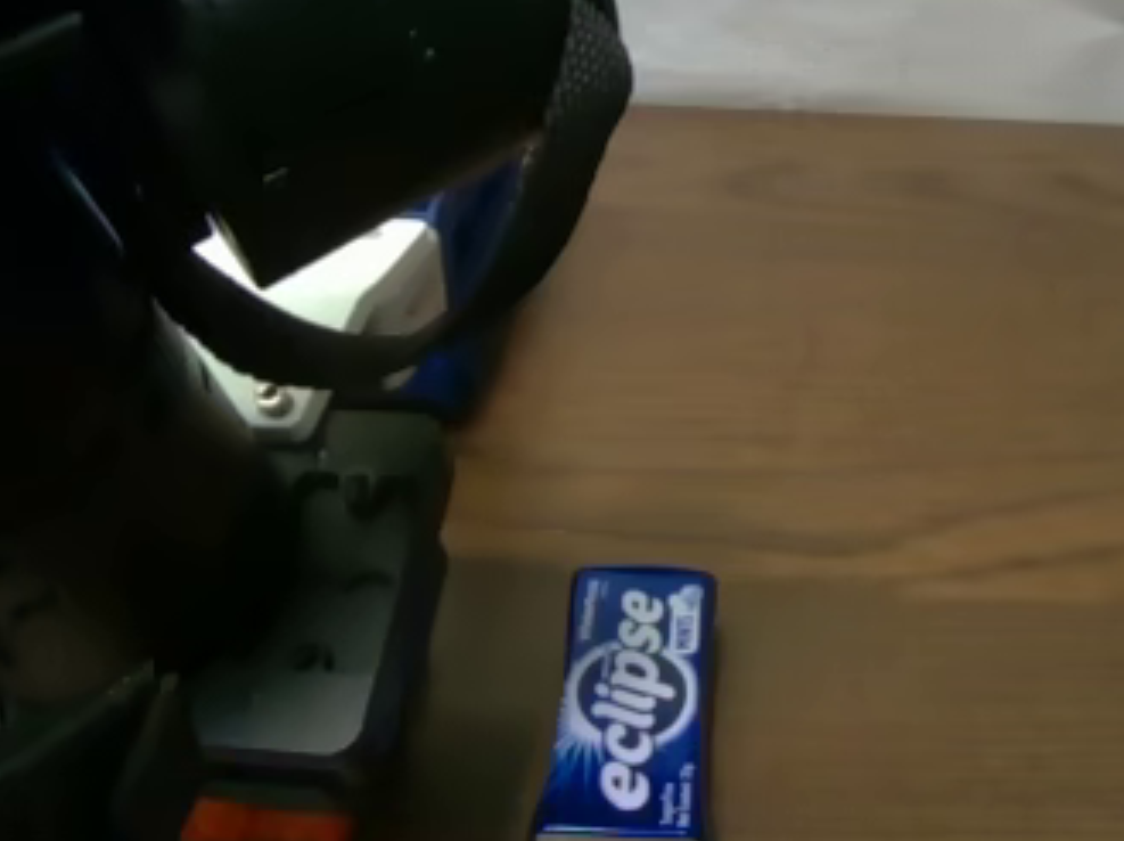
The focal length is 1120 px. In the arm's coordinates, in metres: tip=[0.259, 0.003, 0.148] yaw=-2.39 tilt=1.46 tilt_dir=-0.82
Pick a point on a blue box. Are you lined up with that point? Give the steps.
Blue box: pixel (616, 832)
Spot straight below the gripper: below the picture
Gap right in the picture ≈ -0.021 m
Gap up in the picture ≈ 0.071 m
Picture right, in the arm's axes = (cos(yaw), sin(yaw)) = (cos(-2.39), sin(-2.39)) = (-0.731, -0.683)
Picture up, in the arm's axes = (-sin(yaw), cos(yaw)) = (0.683, -0.731)
Move = gap right · picture right + gap up · picture up = -0.021 · (-0.731, -0.683) + 0.071 · (0.683, -0.731) = (0.064, -0.038) m
Goal = tip + move = (0.259, 0.003) + (0.064, -0.038) = (0.323, -0.035) m
Distance to move = √(0.064² + (-0.038)²) = 0.074 m
Lined up (within 0.02 m)? 0.074 ≥ 0.02, so no
